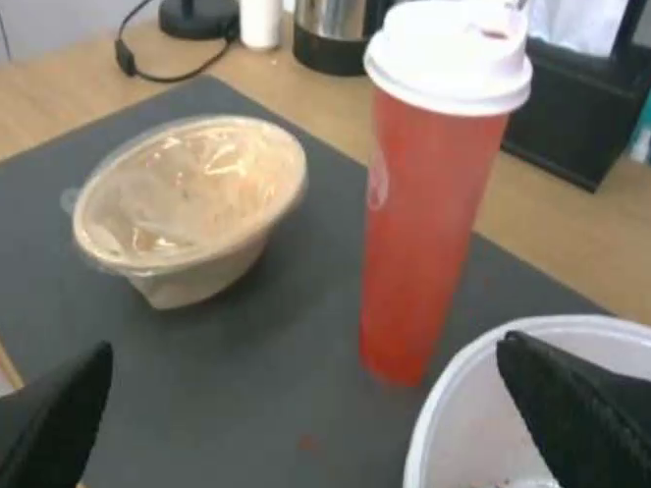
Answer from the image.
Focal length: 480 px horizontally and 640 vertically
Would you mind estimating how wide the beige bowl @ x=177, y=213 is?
0.151 m.
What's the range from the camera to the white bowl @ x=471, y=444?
0.276 m.
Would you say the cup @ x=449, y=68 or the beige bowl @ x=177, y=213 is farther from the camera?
The beige bowl.
